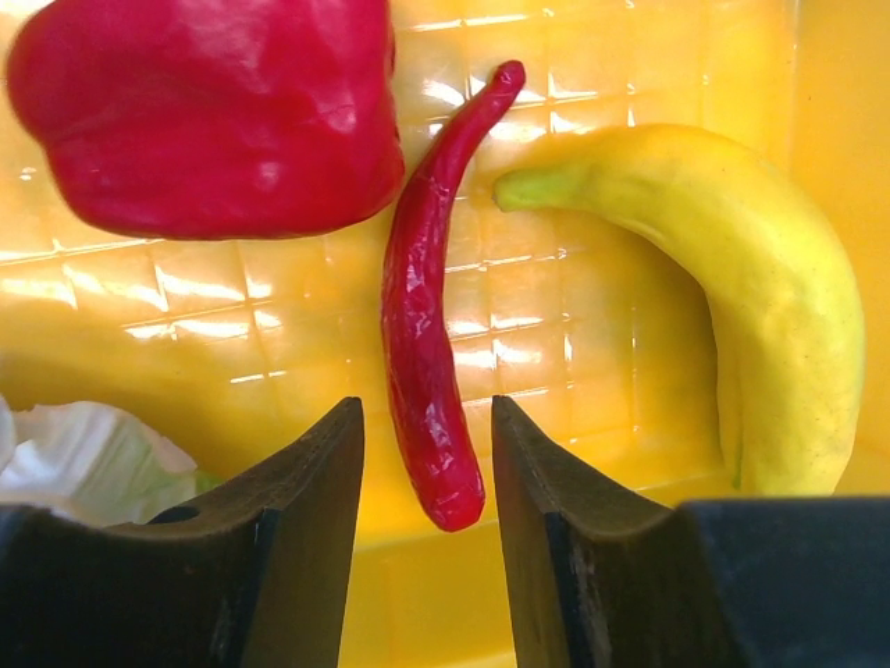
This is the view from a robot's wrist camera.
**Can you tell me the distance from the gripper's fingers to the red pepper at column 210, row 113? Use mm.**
87 millimeters in a straight line.

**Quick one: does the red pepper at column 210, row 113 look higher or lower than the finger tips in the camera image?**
In the camera image, the red pepper at column 210, row 113 appears higher than the finger tips.

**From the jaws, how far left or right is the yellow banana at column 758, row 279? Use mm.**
About 85 millimeters right.

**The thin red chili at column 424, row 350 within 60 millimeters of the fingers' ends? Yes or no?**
yes

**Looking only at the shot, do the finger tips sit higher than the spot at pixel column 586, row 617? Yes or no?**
Yes.

